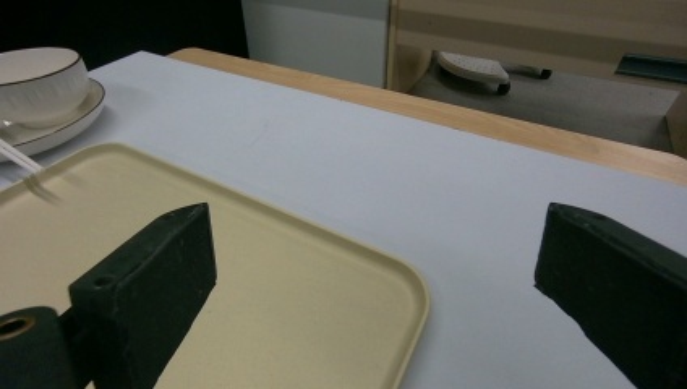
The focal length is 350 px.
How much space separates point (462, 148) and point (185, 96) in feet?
1.18

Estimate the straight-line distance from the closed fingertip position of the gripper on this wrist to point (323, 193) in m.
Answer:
0.21

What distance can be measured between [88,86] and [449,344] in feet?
1.51

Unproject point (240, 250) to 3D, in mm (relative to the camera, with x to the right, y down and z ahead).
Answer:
(-78, 42, 269)

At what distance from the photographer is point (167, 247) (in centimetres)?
7.0

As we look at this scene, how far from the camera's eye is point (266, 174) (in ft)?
1.12

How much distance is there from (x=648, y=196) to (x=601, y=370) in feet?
0.64

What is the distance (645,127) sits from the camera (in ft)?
4.59

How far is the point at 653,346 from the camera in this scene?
0.212 ft

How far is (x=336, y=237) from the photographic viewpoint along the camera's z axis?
26.6 centimetres

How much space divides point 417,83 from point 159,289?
1.82 m

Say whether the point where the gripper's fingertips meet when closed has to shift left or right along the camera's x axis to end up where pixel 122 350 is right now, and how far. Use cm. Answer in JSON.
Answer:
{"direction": "left", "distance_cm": 4.6}

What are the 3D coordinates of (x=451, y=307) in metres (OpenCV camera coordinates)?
(0.073, 0.074, 0.233)

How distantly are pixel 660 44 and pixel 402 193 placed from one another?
115.9 centimetres

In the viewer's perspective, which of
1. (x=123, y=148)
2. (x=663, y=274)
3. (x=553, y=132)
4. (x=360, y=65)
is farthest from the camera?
(x=360, y=65)

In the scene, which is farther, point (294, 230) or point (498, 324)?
point (294, 230)

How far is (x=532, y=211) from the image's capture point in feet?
0.98

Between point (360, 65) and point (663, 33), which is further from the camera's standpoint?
point (360, 65)

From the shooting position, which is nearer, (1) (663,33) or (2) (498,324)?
(2) (498,324)

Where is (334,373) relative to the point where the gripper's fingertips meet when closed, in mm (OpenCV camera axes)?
(-13, 94, 89)

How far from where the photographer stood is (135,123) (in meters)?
0.42

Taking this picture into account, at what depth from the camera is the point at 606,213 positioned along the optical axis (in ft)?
0.97

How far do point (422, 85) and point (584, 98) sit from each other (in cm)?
73.1

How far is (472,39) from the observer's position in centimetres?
121.6

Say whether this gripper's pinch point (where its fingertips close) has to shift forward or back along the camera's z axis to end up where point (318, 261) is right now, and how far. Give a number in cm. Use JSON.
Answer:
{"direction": "forward", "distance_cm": 14.7}

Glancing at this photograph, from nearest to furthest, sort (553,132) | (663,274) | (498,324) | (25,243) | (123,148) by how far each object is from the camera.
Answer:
(663,274) → (498,324) → (25,243) → (123,148) → (553,132)

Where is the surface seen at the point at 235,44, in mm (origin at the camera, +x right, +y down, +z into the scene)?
(-435, -618, 1434)
